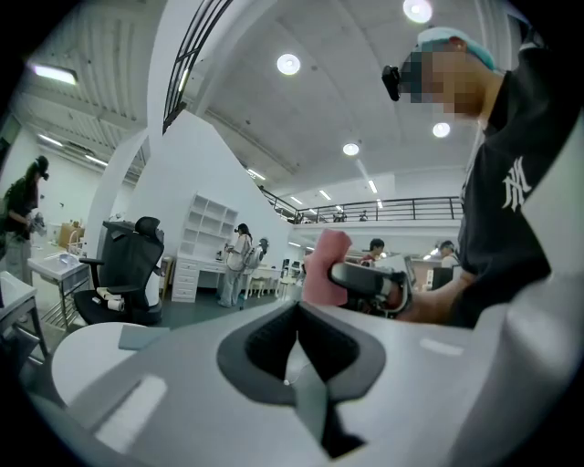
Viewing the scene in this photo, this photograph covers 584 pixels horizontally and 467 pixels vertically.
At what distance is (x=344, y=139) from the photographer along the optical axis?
4937mm

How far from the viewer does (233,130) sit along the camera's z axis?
16.843 ft

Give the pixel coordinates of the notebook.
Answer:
(142, 337)

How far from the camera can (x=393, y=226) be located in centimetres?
444.3

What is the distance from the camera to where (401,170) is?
15.144 feet

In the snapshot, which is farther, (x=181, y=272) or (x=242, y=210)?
(x=242, y=210)

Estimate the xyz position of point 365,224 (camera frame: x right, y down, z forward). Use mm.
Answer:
(2705, -224, 4921)

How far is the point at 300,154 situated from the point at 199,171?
4.908 meters

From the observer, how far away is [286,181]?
7897 mm

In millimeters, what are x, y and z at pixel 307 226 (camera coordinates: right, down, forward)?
(596, -186, 6294)

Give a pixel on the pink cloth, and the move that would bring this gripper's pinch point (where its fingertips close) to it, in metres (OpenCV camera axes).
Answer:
(324,267), offset (0.030, -0.006, 0.060)

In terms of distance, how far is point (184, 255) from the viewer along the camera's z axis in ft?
7.278

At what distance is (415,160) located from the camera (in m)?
4.173

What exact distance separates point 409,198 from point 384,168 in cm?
167.5

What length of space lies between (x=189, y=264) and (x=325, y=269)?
9.475ft

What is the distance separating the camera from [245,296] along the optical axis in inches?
126.68

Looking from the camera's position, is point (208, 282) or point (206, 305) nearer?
point (206, 305)

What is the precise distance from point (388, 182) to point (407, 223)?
248.7 cm

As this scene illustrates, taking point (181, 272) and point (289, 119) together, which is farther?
point (289, 119)
